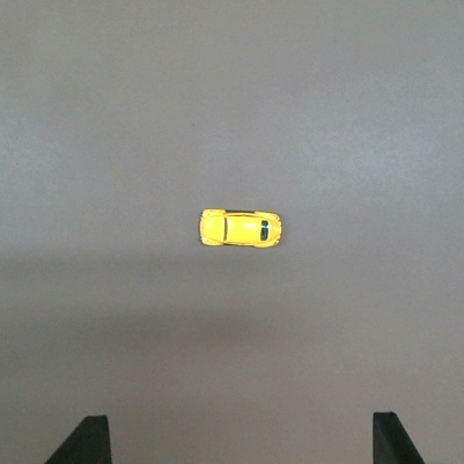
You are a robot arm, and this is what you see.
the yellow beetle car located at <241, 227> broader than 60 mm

Nope.

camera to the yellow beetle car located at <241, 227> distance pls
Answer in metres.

0.563 m.

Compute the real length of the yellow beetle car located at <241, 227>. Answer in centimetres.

10.5 cm.

